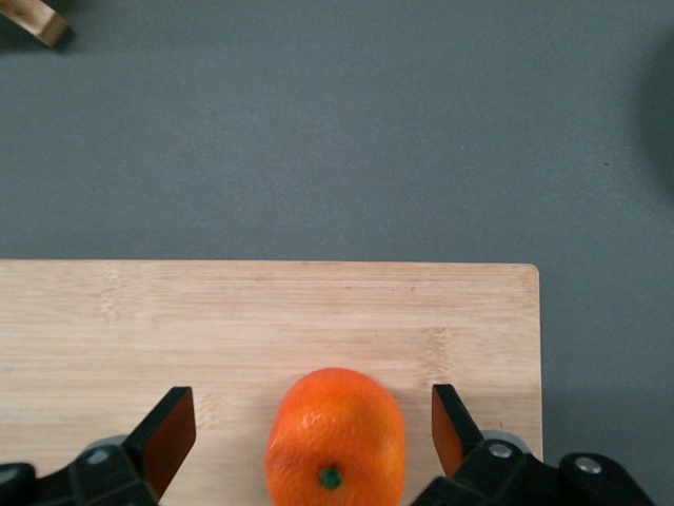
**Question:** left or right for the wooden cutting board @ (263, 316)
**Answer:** It's left for the wooden cutting board @ (263, 316).

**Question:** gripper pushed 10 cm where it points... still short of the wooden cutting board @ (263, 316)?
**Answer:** no

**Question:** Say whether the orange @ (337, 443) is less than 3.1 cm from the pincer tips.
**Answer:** yes

